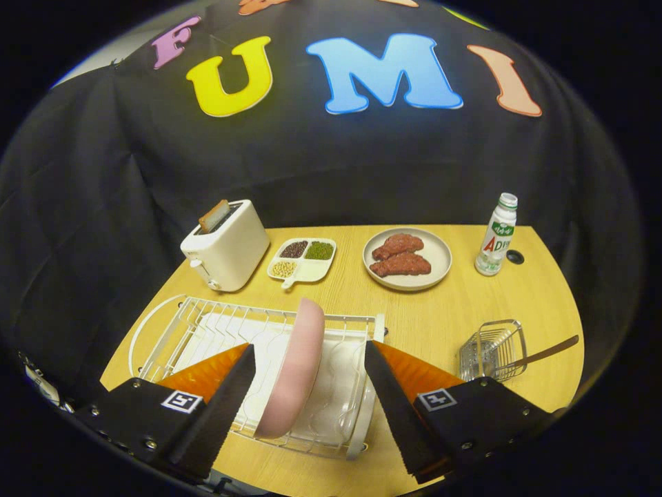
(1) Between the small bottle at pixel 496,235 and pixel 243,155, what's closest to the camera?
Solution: The small bottle at pixel 496,235 is closer to the camera.
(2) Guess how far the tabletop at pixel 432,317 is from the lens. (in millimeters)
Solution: Roughly 359 millimeters from the viewpoint.
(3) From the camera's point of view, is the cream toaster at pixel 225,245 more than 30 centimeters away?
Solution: yes
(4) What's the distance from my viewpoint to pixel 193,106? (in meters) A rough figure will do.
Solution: 0.48 meters.
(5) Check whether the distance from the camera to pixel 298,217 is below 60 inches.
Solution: yes
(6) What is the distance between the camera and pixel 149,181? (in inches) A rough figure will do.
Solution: I'd say 27 inches.
